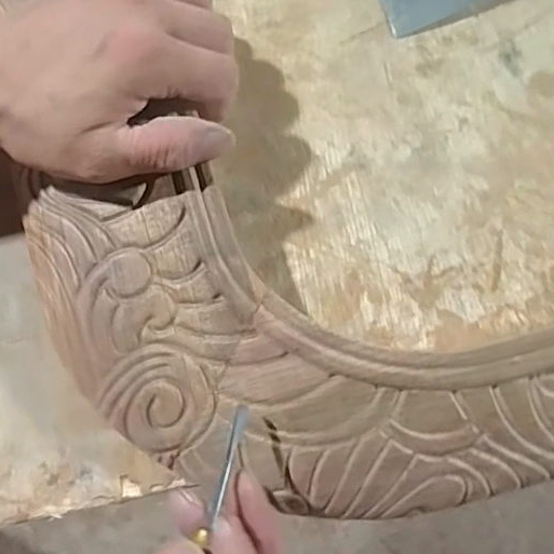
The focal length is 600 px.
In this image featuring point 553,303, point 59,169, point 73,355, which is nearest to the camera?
point 59,169

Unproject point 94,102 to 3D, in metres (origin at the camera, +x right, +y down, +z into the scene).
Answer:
(-0.077, -0.074, 0.245)

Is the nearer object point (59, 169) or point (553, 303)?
point (59, 169)

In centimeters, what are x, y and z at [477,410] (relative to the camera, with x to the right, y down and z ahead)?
(8.4, 5.8, 27.9)

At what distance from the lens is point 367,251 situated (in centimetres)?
32.8

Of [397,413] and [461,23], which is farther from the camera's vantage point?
[461,23]

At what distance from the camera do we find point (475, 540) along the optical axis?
1162 mm

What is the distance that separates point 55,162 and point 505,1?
276 millimetres

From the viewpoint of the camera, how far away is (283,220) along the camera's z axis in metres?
0.325

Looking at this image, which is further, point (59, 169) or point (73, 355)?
point (73, 355)

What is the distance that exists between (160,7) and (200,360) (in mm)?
158

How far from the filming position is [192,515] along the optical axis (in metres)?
0.225

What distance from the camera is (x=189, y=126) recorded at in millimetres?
263

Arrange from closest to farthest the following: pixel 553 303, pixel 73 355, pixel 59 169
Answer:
1. pixel 59 169
2. pixel 73 355
3. pixel 553 303

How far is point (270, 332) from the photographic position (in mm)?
268

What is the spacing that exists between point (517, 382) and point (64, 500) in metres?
0.213

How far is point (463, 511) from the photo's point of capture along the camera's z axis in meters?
1.167

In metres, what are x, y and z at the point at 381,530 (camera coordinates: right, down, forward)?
(0.179, 0.456, 1.131)

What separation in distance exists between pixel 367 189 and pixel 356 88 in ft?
0.197

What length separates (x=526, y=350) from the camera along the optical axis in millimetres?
283

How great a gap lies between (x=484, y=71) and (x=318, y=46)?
93 mm

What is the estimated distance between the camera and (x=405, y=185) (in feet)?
1.114

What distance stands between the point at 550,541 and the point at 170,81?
1.197 metres
